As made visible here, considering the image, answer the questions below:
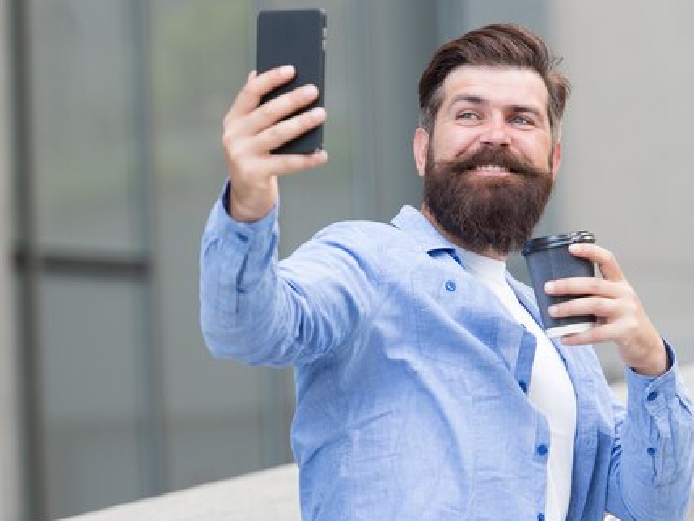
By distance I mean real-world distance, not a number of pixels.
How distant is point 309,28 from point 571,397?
1.17 metres

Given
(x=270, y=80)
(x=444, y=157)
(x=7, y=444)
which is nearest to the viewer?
(x=270, y=80)

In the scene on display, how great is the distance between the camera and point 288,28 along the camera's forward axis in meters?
4.50

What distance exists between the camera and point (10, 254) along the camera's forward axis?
64.0 ft

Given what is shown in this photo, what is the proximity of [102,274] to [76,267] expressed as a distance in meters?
0.35

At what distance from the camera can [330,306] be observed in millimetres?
4822

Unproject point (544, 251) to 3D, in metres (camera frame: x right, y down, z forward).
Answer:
(0.29, -0.01, 4.97)

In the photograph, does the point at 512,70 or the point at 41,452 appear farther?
the point at 41,452

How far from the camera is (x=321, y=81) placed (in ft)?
14.5

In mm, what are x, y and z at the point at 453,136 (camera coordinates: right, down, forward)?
(170, -197, 5325)

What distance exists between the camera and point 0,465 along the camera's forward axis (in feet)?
62.4

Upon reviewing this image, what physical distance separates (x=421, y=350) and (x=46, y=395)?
48.6ft

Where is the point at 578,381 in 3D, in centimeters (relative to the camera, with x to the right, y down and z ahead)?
(38, 20, 551)

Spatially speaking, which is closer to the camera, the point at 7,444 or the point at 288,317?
the point at 288,317

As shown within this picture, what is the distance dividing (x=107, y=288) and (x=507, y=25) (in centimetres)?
1504

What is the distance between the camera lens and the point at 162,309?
21.0 metres

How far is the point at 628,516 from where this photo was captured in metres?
5.50

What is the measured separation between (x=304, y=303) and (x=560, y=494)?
0.80 m

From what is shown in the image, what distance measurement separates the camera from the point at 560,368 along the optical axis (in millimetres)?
5456

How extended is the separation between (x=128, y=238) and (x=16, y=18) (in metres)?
1.77

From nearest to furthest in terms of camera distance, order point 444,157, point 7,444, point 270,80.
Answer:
point 270,80 < point 444,157 < point 7,444

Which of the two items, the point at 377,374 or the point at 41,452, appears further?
the point at 41,452

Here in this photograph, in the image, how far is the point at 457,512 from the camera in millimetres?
4858
